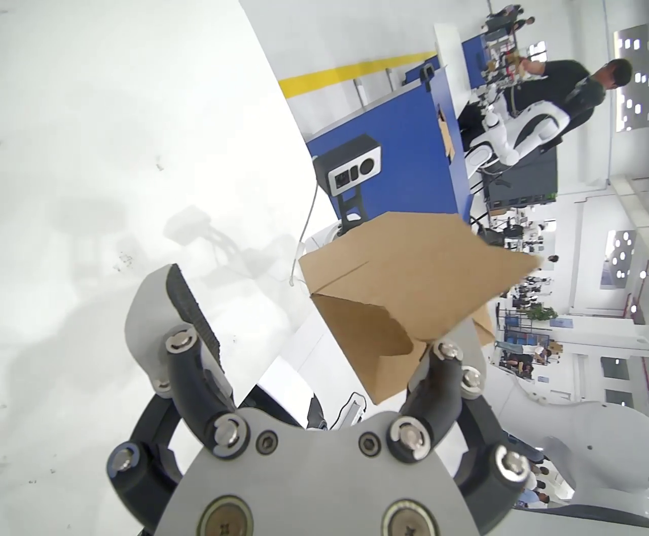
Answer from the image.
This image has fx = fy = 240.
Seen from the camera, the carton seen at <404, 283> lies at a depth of 9.0 cm.
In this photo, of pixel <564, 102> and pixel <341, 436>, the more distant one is pixel <564, 102>.
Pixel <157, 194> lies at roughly 31.8 cm from the camera.
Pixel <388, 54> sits 226.8 cm from the camera.
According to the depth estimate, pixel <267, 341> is 44.8 cm from the camera.
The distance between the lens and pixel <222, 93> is 37.9 cm.
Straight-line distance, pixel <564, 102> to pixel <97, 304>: 264.7 cm.
